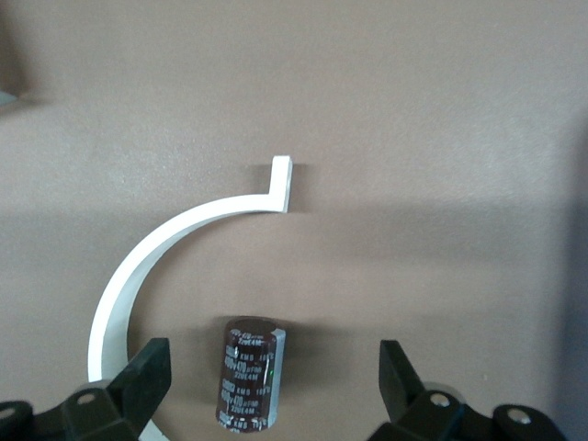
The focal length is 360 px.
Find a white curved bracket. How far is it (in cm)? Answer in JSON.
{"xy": [107, 348], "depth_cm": 17.1}
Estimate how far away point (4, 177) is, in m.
0.187
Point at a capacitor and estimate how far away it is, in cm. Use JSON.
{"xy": [254, 339], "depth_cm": 16.2}
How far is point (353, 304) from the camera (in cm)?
18.8
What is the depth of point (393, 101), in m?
0.180
